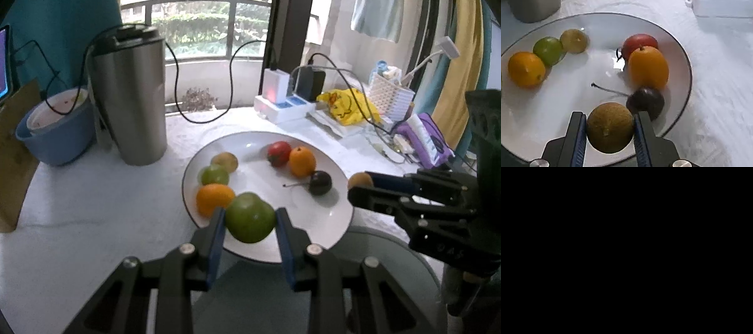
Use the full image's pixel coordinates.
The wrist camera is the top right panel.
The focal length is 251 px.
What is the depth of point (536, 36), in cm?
25.7
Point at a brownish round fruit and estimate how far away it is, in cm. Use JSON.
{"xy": [611, 128], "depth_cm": 11.1}
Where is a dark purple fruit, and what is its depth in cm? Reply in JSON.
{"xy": [646, 101], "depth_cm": 17.5}
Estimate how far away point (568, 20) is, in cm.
26.9
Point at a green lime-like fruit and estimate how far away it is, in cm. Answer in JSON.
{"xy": [550, 50], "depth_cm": 23.8}
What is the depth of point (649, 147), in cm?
8.8
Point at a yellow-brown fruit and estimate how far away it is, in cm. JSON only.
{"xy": [574, 40], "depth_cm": 24.7}
